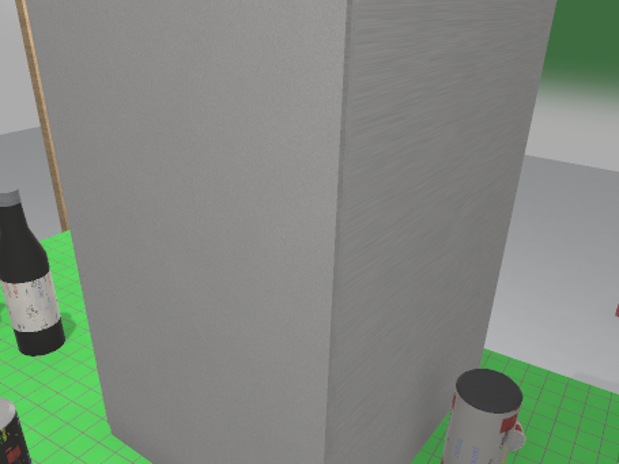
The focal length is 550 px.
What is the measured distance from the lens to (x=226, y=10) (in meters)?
0.33

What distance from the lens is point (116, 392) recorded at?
1.946 ft

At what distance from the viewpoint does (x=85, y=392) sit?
2.306 feet

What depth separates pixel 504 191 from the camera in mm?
599

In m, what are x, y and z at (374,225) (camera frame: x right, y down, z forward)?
(0.044, -0.004, 0.369)

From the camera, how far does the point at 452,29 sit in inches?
15.06

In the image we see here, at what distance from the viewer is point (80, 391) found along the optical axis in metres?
0.70

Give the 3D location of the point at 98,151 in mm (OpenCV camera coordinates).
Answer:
(-170, -64, 461)

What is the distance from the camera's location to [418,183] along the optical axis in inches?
16.04

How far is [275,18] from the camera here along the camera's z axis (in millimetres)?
313

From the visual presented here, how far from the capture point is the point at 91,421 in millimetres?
657
